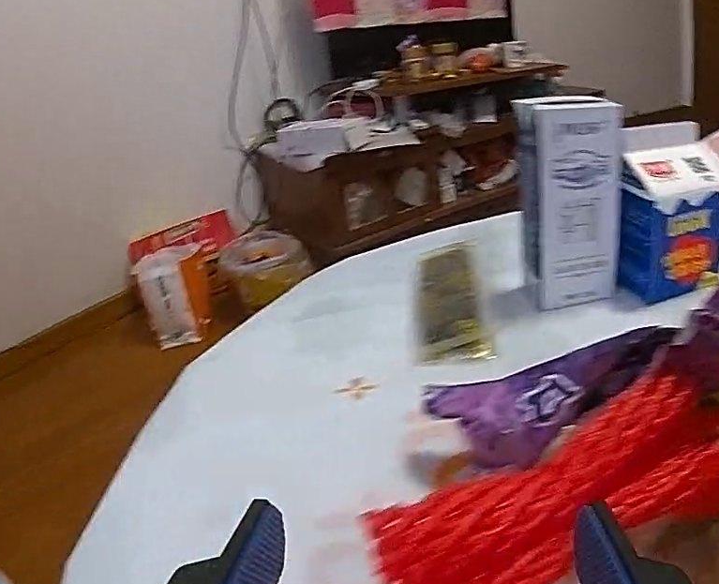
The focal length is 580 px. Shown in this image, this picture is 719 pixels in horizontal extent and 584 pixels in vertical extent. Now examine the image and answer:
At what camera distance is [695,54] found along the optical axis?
3.551 metres

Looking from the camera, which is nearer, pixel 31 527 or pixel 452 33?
pixel 31 527

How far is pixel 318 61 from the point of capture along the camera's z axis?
210.8cm

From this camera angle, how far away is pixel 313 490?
247 millimetres

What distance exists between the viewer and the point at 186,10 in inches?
69.78

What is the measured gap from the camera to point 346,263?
454 mm

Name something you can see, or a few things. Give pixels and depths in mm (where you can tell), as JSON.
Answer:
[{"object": "red mesh", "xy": [521, 538]}, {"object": "flat dark packet", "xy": [453, 306], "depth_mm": 352}, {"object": "purple wrapper", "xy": [615, 379]}]

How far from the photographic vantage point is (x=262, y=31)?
1948 millimetres

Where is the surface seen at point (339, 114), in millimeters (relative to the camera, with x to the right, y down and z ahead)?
(-76, -602, 1905)

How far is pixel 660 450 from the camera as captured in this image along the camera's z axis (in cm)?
15.1

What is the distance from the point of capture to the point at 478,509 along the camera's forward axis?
14.6 centimetres

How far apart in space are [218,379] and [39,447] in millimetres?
1328

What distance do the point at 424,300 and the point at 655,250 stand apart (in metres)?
0.154

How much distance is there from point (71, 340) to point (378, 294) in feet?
5.843

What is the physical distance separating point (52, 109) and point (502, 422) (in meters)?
1.889

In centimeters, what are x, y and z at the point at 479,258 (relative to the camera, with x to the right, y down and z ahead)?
(8.8, -2.6, 42.2)

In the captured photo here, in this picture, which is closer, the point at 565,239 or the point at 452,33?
the point at 565,239

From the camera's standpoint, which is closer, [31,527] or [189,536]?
[189,536]
